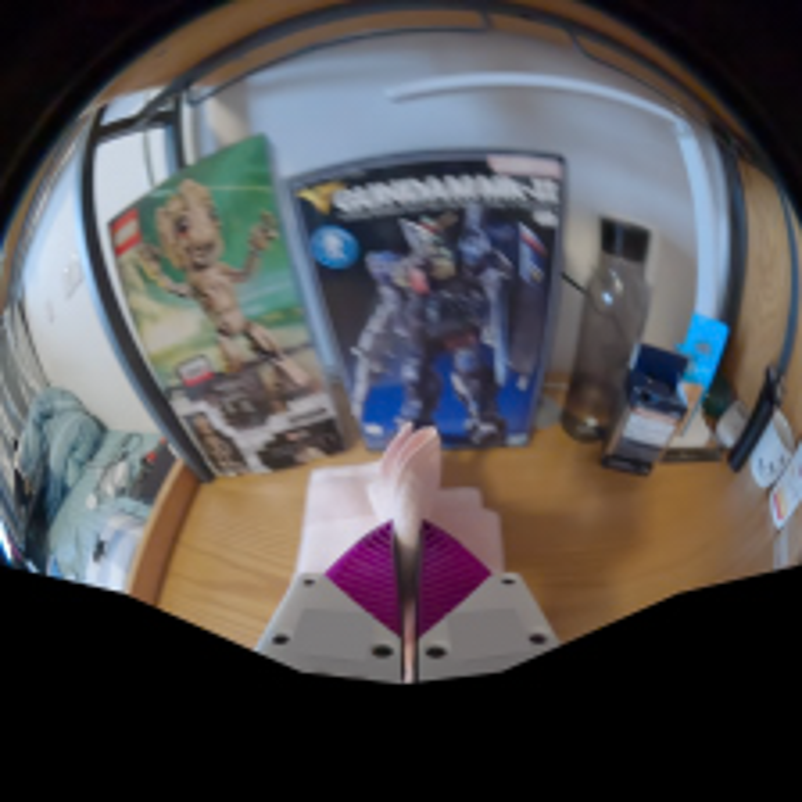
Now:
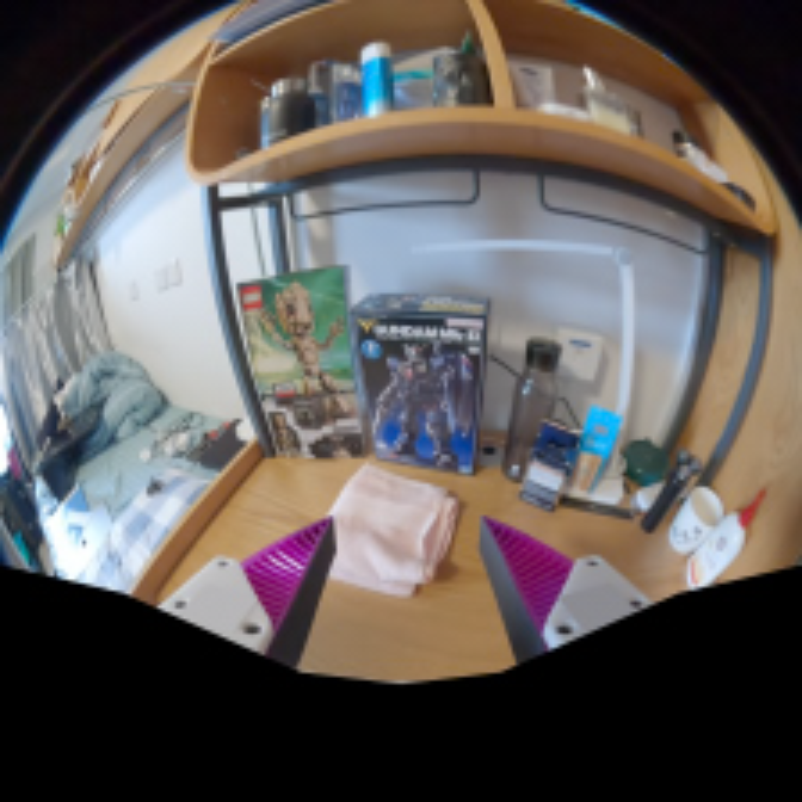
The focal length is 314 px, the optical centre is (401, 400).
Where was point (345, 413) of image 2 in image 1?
[301, 388]
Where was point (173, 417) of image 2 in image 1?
[112, 445]
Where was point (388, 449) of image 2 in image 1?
[386, 433]
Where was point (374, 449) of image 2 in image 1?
[361, 437]
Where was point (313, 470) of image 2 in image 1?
[276, 491]
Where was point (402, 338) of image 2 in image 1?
[400, 207]
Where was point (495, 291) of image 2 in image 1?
hidden
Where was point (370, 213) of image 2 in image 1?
[304, 93]
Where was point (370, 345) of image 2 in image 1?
[331, 238]
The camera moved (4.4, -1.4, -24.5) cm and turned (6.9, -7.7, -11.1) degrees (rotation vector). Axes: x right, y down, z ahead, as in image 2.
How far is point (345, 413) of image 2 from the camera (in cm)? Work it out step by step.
In image 1: (301, 388)
Lens distortion: small
Corrected for the turn = (301, 388) rotated by (-6.9, 7.7, 11.1) degrees = (346, 411)
Parallax in y = 411 - 413 = -2 px, too small to triangulate
Depth ~ 57.3 cm
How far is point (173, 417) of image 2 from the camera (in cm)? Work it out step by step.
In image 1: (112, 445)
Lens distortion: too large to triangulate
Depth ~ 105.2 cm
